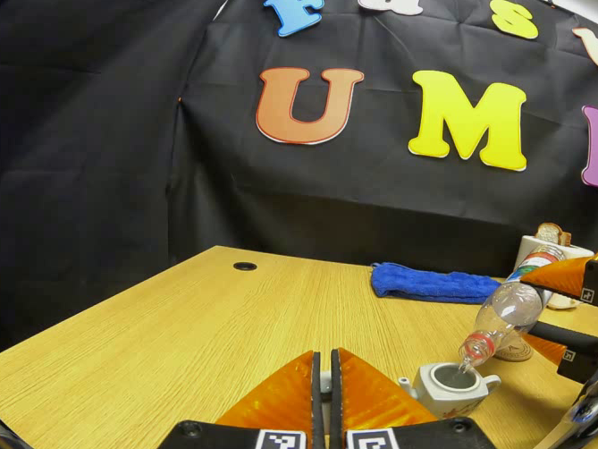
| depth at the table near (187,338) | 30.5 cm |
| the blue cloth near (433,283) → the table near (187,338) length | 48.6 cm |
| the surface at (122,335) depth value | 27.5 cm |
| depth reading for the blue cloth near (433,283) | 54.5 cm |
